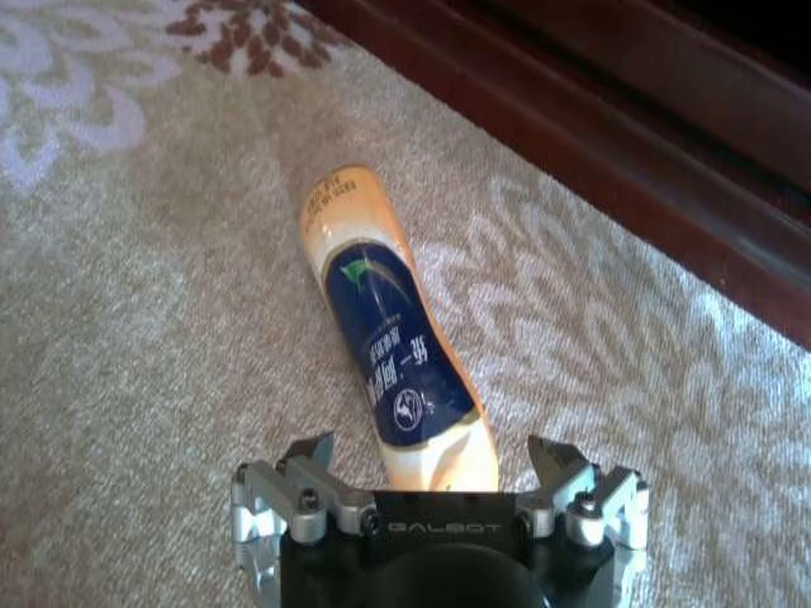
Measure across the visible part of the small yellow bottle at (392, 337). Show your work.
Actual size ~ 5.1 cm
Endpoints: (352, 353), (436, 322)
Size in the image = sqrt((436 - 352)**2 + (353 - 322)**2) = 90 px
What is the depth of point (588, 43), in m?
0.330
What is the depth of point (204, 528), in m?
0.228
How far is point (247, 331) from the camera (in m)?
0.282
